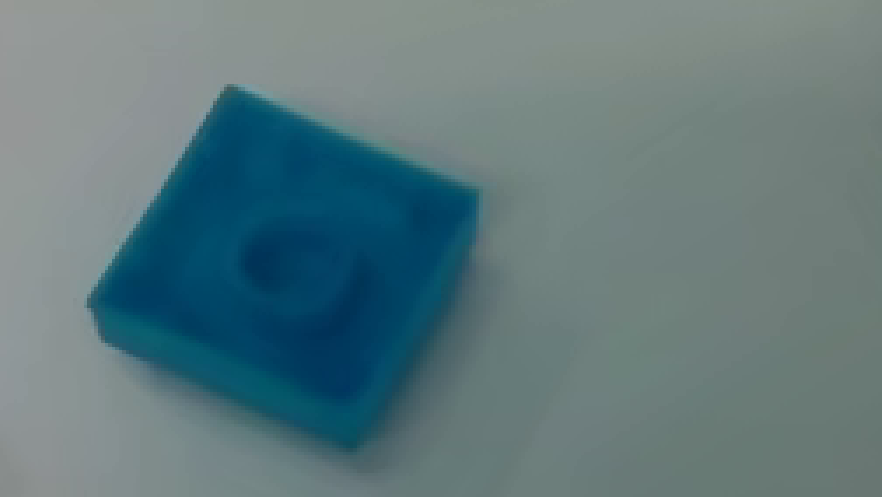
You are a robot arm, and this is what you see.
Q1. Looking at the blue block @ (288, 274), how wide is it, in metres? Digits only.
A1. 0.033

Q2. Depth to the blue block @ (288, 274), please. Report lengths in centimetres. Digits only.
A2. 22.7

